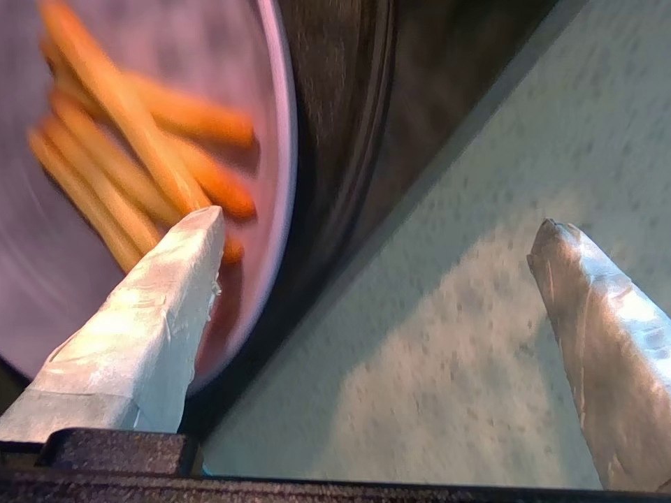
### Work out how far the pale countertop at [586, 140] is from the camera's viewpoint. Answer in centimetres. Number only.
14.4

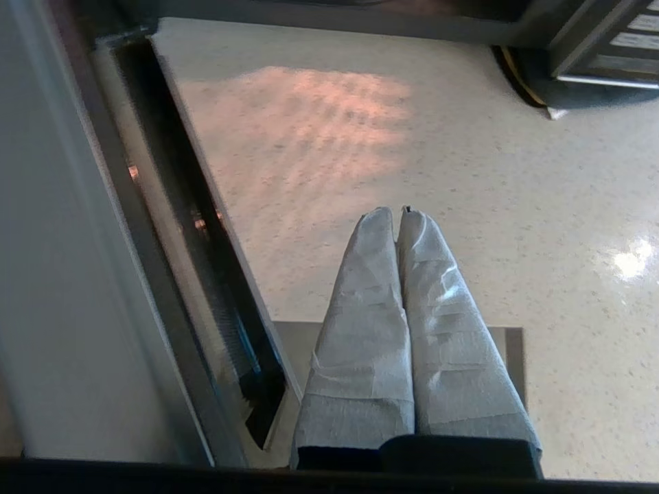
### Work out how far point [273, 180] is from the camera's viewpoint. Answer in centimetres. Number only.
37.8

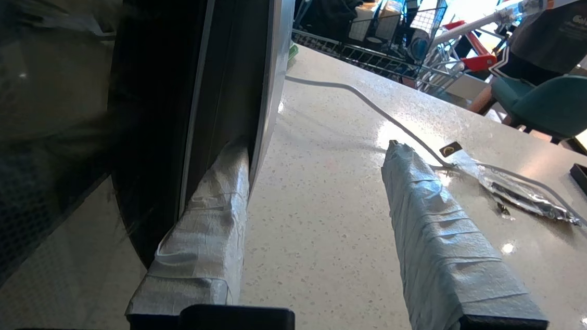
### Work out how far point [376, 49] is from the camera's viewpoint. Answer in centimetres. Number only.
115.0

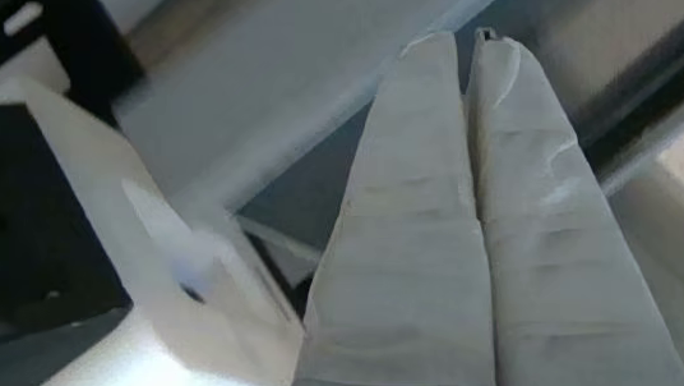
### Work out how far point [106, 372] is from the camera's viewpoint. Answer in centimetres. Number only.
27.7

